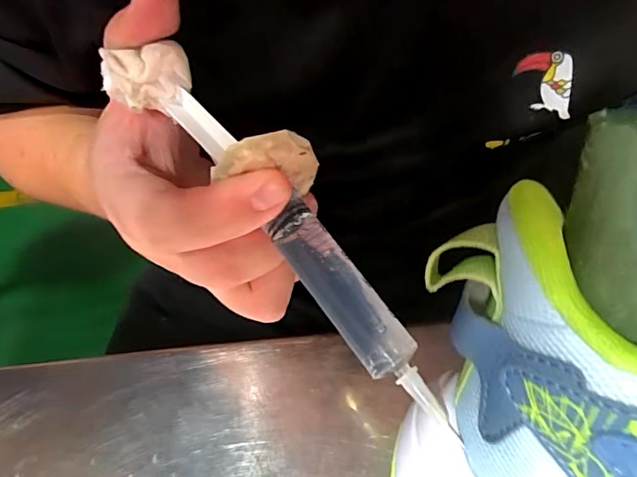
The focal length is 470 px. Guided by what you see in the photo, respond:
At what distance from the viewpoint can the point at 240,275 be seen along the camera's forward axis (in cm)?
15.9

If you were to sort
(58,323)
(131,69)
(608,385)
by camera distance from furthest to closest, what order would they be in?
(58,323), (131,69), (608,385)

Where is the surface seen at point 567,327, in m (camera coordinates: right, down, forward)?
(0.055, 0.020, 0.104)

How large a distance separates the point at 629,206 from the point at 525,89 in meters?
0.149

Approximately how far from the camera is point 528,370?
111 mm

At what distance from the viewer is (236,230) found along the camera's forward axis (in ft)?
0.463

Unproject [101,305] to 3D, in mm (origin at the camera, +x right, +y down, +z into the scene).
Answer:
(-721, 222, 1570)

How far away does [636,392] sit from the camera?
97mm

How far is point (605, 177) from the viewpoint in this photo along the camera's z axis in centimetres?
9.8

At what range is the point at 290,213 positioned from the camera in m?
0.150

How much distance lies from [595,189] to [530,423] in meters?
0.057

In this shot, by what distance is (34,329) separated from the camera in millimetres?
1330

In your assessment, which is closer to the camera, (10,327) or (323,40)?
(323,40)

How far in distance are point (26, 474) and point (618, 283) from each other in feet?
0.751

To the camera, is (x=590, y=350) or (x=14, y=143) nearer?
(x=590, y=350)

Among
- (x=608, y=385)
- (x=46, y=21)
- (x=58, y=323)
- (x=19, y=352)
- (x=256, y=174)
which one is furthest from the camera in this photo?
(x=58, y=323)

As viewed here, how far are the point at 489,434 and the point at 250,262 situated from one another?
0.089m

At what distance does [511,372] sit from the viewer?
115 millimetres

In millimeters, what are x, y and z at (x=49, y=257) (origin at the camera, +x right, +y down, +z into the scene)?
(-907, 63, 1597)

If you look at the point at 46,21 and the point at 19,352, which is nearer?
the point at 46,21

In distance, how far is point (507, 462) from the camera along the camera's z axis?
0.119 metres

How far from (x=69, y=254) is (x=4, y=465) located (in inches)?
65.36

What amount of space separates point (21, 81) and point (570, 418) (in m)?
0.312
